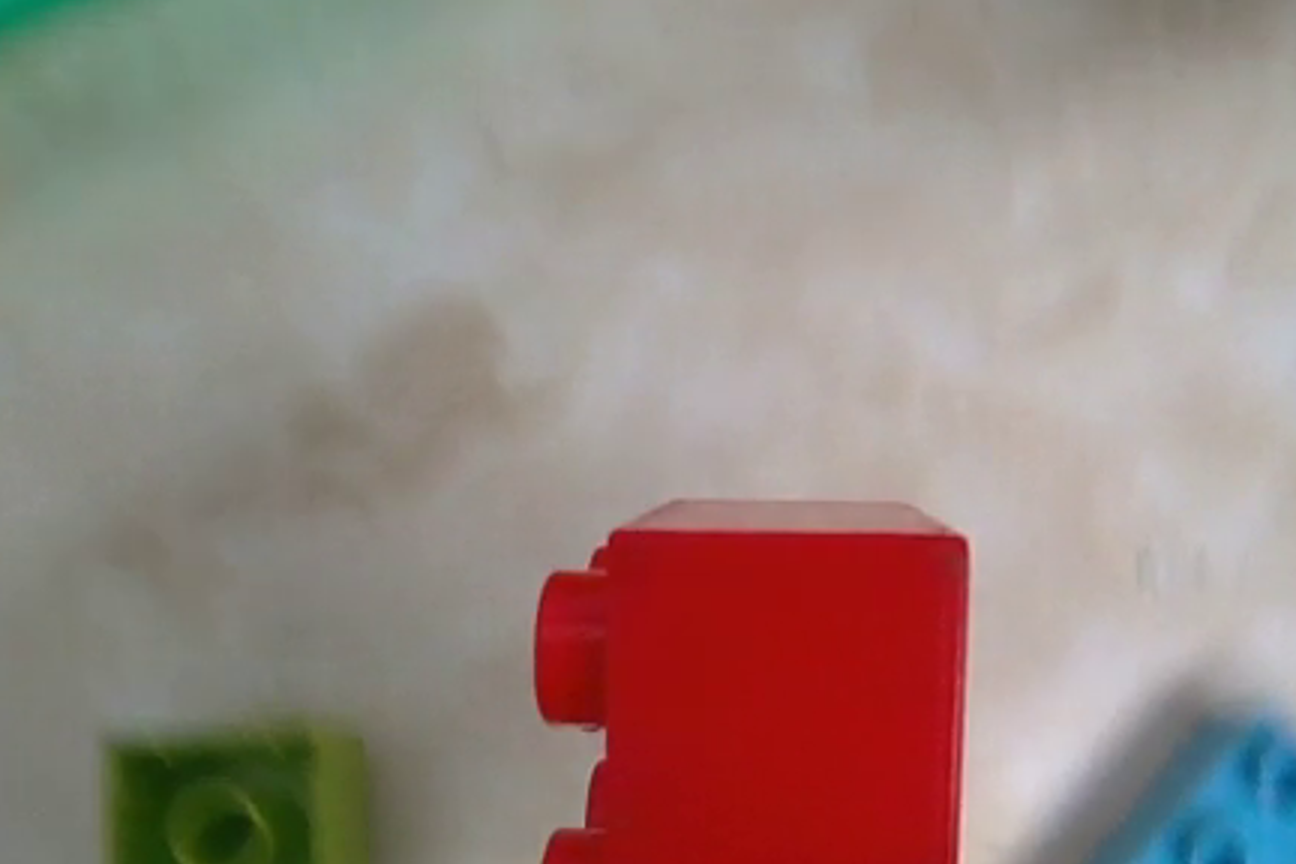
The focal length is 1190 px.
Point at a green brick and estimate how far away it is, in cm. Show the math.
Position in the image: (235, 862)
Edge pixels: (112, 848), (364, 840)
Size in the image = √((364 - 112)² + (848 - 840)²) = 252 px
Real size ≈ 3.5 cm
Distance from the camera = focal length × real size / size in the image = 1190 × 3.5 / 252 = 16.5 cm
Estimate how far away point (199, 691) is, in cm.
19.2
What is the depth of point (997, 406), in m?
0.20
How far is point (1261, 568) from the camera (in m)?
0.20
